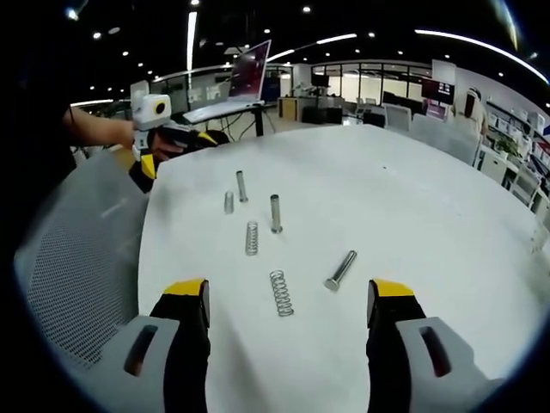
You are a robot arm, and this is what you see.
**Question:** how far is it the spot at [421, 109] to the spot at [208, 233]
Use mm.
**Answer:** 5500 millimeters

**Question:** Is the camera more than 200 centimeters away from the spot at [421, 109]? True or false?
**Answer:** true

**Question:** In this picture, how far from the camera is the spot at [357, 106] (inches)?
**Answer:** 184.5 inches

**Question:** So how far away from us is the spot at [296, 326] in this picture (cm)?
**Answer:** 14.7 centimeters

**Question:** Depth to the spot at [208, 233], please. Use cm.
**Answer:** 26.2 centimeters

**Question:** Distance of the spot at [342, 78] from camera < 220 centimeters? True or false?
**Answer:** false

